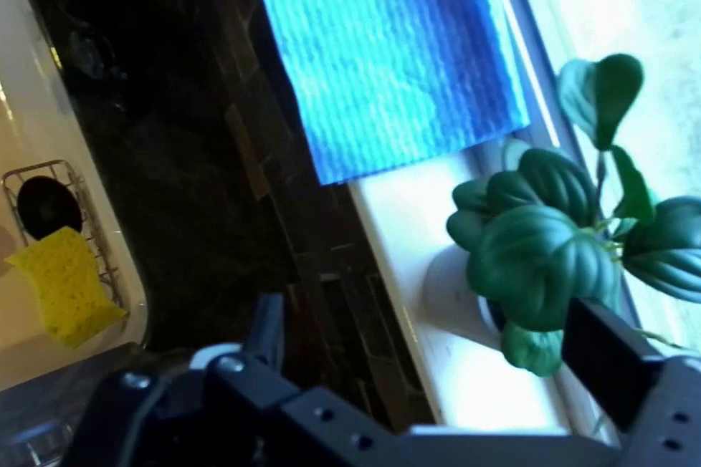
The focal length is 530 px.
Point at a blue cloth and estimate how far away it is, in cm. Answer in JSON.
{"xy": [401, 70], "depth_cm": 32.6}
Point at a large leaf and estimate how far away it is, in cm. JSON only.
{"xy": [547, 181], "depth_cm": 24.9}
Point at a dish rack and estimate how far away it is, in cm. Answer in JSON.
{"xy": [57, 169], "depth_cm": 59.2}
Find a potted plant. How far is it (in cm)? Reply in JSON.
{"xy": [551, 249], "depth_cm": 21.6}
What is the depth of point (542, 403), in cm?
35.5
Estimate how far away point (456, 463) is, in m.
0.087
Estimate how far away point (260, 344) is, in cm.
12.7
